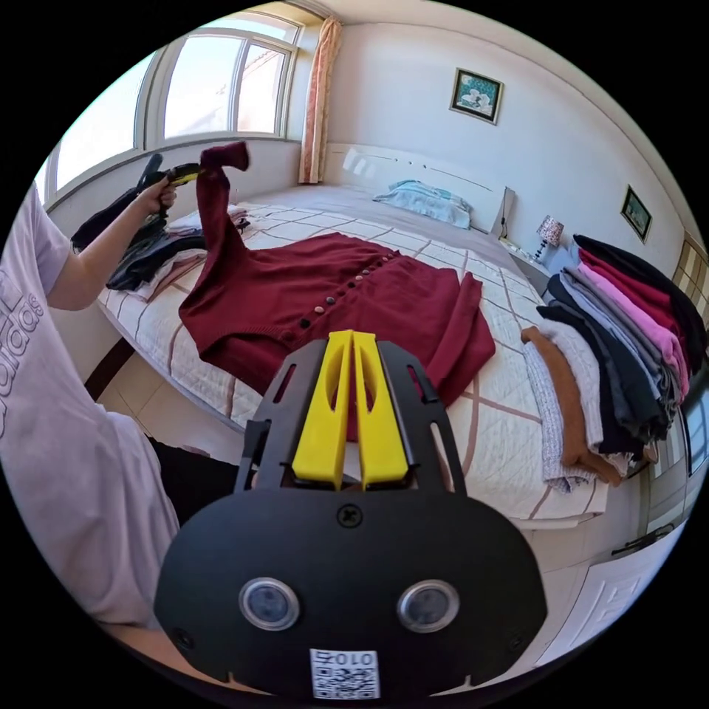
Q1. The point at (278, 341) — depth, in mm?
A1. 355 mm

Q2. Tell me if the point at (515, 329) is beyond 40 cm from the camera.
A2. yes

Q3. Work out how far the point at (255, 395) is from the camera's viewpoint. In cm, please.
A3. 32.7 cm

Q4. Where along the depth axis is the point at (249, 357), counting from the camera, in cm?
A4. 32.6 cm

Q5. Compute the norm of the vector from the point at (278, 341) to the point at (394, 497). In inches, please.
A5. 13.7 in

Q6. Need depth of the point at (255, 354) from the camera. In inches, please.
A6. 13.0 in

